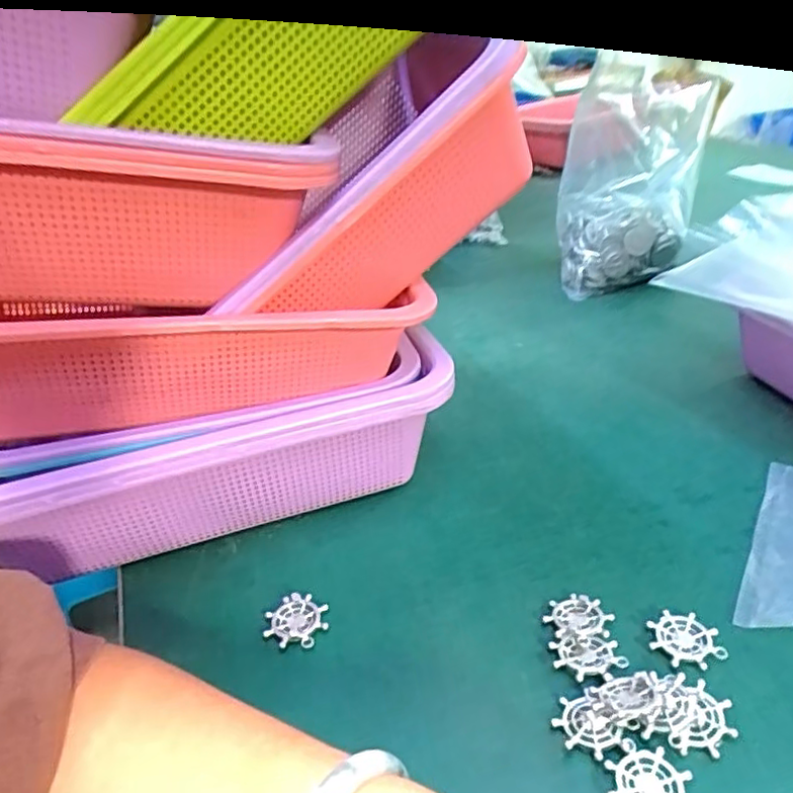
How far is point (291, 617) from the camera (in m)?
0.336
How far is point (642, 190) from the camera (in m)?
0.754
